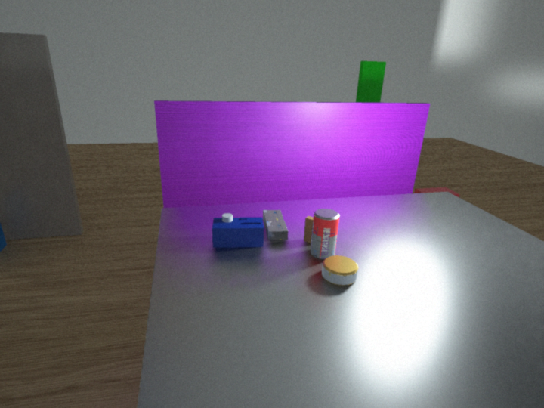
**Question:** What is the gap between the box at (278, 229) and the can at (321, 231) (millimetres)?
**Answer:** 86 millimetres

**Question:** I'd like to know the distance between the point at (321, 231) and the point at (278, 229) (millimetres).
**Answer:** 165 millimetres

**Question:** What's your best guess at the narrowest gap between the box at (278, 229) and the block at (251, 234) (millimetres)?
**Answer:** 15 millimetres

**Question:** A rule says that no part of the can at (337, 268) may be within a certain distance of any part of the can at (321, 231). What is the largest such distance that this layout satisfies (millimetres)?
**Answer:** 31 millimetres

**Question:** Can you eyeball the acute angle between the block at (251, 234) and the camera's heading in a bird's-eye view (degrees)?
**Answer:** 84°

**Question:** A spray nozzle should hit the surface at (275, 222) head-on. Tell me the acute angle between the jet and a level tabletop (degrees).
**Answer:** 90°

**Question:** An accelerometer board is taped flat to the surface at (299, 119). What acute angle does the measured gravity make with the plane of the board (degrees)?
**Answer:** 0°

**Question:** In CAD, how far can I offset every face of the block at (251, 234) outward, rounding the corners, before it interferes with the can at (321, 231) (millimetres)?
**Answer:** 131 millimetres

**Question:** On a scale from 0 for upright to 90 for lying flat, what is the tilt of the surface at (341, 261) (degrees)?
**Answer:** 90°

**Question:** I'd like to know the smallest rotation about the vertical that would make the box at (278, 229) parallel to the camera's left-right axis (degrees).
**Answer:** 83°

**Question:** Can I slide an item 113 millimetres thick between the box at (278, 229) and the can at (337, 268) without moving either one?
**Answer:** yes

